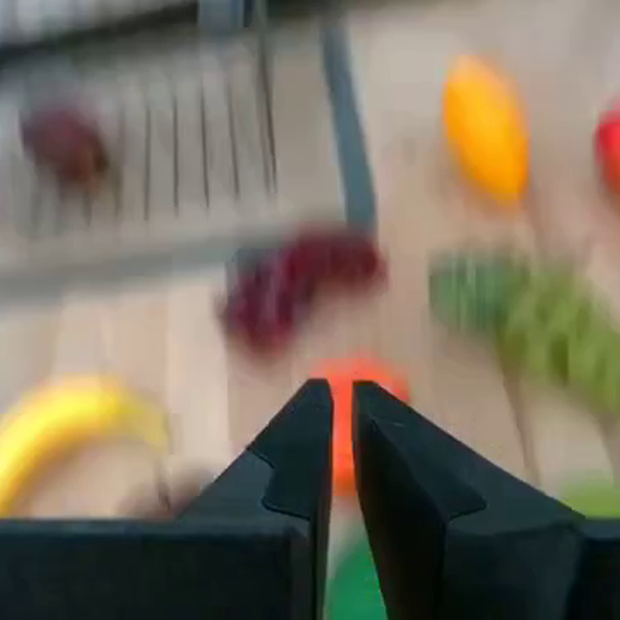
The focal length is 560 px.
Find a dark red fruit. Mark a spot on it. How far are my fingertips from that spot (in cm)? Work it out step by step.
Where the fingertips would meet: pixel (338, 413), depth ~ 11.0 cm
Dark red fruit: pixel (62, 140), depth ~ 48.3 cm
Ahead = object depth - fingertip depth = 48.3 - 11.0 = 37.3 cm
Right of the fingertips ~ -20.5 cm
Down from the fingertips ~ -17.1 cm
Straight-line distance = sqrt(ahead**2 + right**2 + down**2) = sqrt(37.3**2 + (-20.5)**2 + (-17.1)**2) = 45.9 cm
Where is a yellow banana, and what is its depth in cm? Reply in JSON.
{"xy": [81, 410], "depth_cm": 37.9}
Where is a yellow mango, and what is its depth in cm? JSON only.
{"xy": [483, 119], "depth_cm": 40.6}
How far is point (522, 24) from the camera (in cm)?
51.7
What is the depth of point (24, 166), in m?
0.550
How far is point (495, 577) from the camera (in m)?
0.048
